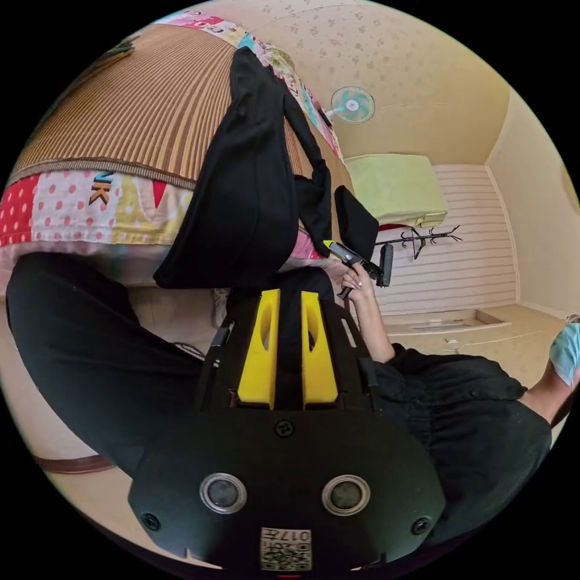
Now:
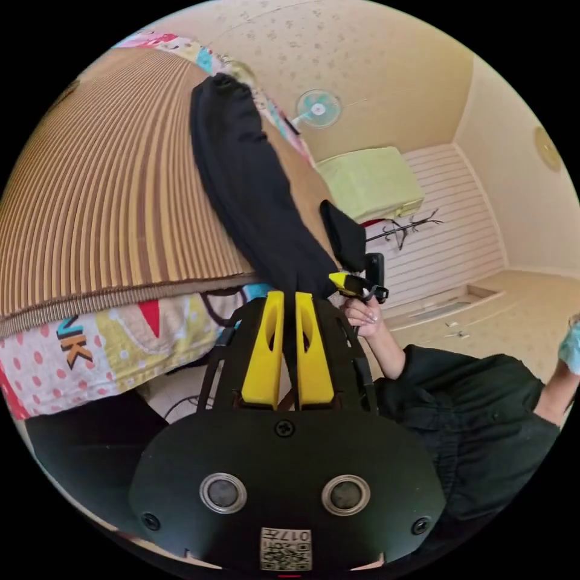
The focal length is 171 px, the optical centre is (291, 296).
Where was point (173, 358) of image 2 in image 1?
[161, 235]
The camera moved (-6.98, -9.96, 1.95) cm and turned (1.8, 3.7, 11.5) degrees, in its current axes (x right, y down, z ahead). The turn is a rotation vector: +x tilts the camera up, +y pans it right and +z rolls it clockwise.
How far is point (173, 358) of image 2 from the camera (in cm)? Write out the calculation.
Same point in image 1: (161, 235)
Lens distortion: too large to triangulate
Depth ≈ 14.1 cm
